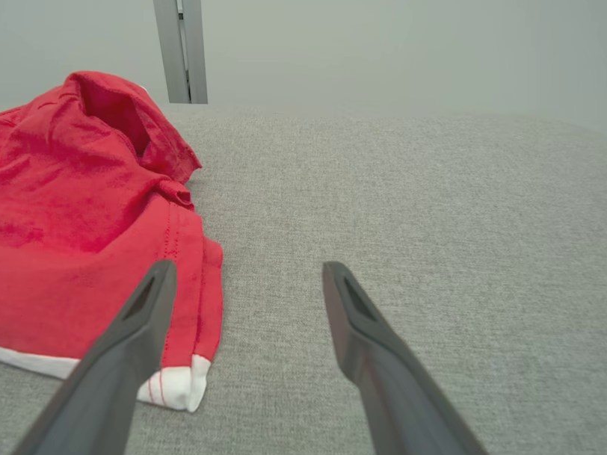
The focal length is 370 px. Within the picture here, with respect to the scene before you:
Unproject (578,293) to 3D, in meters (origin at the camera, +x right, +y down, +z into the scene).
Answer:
(0.141, 0.035, 0.215)

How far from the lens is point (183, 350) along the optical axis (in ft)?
0.485

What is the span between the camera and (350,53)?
0.648 metres

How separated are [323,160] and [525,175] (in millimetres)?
151

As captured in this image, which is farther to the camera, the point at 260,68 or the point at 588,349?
the point at 260,68

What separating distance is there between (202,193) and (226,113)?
0.518ft

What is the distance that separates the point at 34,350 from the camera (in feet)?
0.445

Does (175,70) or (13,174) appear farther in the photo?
(175,70)

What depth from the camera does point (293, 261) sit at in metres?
0.206

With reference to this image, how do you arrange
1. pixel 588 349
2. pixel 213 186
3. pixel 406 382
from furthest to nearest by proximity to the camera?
pixel 213 186, pixel 588 349, pixel 406 382

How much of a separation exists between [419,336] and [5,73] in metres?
0.819

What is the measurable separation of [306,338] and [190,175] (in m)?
0.150

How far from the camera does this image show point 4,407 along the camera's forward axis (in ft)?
0.419

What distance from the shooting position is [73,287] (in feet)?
0.470

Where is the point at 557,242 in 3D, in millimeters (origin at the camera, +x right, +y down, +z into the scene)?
(150, 9, 247)

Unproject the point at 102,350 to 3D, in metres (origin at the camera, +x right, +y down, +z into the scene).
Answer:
(-0.040, 0.024, 0.067)

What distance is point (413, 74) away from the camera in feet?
2.221

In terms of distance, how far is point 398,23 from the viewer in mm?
628

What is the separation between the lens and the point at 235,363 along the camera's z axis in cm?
15.7

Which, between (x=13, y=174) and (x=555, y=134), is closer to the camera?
(x=13, y=174)

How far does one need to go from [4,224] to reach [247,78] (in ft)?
1.808

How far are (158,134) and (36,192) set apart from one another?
0.082 metres

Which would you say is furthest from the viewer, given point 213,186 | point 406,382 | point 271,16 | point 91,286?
point 271,16
